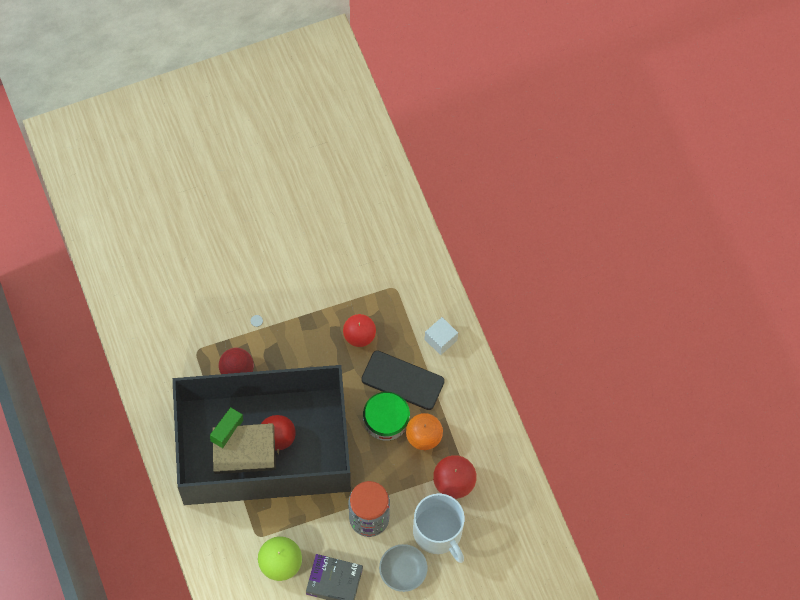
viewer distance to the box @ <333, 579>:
3.26 m
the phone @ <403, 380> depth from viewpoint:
3.42 m
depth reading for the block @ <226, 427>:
3.28 m
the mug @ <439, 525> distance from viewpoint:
3.33 m
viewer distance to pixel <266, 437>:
3.30 m
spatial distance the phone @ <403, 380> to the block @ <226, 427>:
0.35 m
